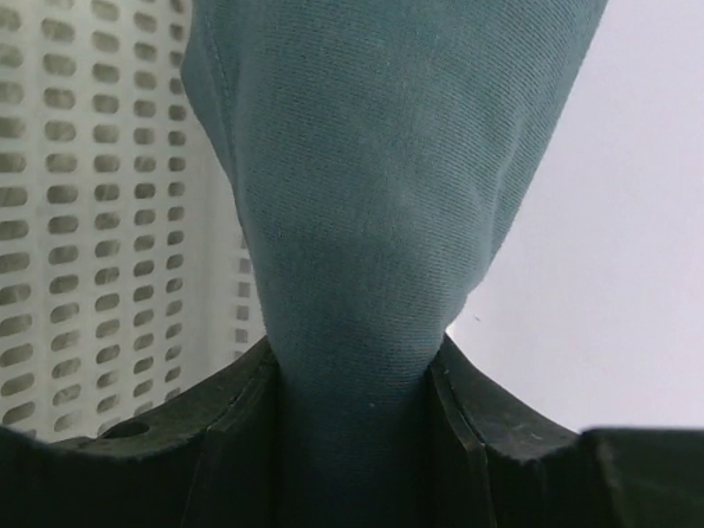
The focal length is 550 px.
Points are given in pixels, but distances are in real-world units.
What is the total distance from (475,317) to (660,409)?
0.292 ft

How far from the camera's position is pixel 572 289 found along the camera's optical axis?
0.785 ft

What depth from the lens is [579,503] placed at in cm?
3.6

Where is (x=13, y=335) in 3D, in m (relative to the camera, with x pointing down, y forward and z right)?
(0.022, 0.170, -0.103)

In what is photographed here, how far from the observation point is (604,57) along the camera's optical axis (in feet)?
0.725

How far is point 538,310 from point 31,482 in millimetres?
234

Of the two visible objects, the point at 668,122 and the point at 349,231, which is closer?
the point at 349,231

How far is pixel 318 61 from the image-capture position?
84 mm

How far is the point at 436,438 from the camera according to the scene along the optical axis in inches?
3.72

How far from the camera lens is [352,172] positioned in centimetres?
8.8

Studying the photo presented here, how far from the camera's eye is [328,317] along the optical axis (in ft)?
0.316

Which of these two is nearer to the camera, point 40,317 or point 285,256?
point 285,256

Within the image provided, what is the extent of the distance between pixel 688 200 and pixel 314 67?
0.193 meters

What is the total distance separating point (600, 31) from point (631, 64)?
1.9cm

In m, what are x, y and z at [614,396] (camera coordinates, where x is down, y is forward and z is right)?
(0.059, 0.238, 0.117)

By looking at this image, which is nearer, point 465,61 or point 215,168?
point 465,61

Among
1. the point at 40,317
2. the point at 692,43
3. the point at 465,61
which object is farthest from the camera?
the point at 692,43

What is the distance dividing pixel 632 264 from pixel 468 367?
157 mm

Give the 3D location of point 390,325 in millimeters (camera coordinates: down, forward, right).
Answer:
(11, 97, 7)

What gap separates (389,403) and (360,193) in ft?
0.132

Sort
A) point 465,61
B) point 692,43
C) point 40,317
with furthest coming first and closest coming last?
point 692,43 > point 40,317 > point 465,61

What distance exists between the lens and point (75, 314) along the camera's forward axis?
188mm

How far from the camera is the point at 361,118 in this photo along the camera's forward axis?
0.086 m
